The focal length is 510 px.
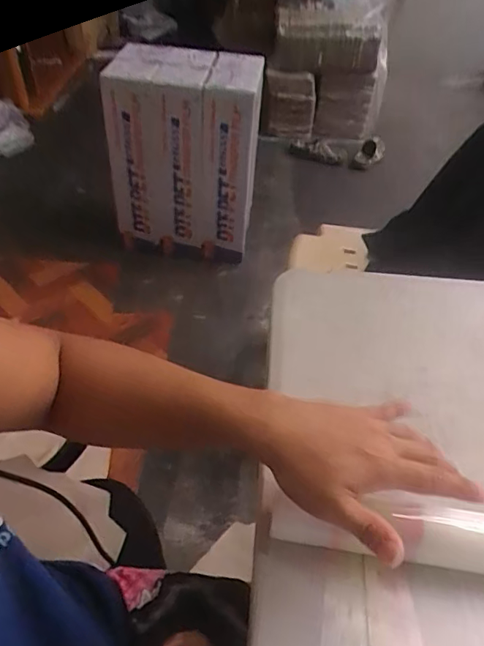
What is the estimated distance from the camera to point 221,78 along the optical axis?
5.749 ft

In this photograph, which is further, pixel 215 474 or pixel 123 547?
pixel 215 474

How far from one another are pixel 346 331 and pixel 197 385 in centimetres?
26.8

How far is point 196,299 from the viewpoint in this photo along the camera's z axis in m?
1.830

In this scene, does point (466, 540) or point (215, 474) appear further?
point (215, 474)

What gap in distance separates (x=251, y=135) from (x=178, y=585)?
1413mm

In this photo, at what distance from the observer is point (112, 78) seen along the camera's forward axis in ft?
5.116

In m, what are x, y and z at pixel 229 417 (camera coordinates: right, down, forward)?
(-0.009, 0.070, 0.379)

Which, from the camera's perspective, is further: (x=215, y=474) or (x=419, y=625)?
(x=215, y=474)

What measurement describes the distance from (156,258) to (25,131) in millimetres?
1223

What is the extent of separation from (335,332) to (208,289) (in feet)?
4.092

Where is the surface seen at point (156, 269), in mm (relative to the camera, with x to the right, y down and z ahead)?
(-330, -205, 1964)

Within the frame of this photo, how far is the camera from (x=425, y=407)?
20.88 inches

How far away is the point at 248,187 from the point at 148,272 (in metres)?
0.513

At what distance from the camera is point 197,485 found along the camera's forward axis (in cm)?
125.5

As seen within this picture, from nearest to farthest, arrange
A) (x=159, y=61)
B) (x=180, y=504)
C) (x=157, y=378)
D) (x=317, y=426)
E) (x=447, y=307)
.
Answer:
(x=317, y=426) < (x=157, y=378) < (x=447, y=307) < (x=180, y=504) < (x=159, y=61)

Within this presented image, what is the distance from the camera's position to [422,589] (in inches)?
15.67

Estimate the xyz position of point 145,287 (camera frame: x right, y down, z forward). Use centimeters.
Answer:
(-37.4, -13.8, 197.6)

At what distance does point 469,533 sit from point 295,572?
0.143 meters

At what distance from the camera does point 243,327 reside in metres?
1.743

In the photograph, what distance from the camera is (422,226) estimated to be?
1.227 metres

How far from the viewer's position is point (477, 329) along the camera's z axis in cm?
61.6

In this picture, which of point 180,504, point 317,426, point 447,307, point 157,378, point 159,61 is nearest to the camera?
point 317,426
